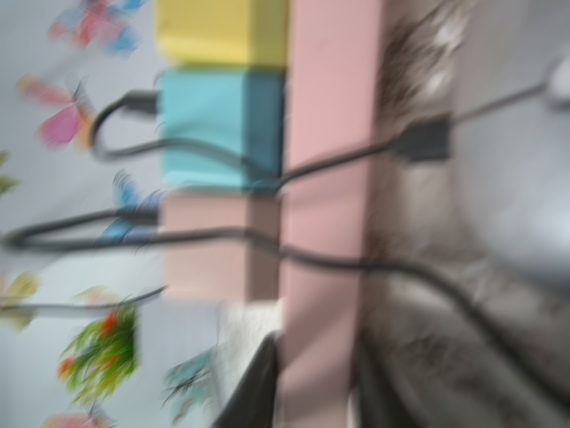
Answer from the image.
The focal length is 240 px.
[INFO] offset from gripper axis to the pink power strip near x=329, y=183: Right 5 mm and up 61 mm
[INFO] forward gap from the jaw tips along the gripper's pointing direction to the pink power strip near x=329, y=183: 9 mm
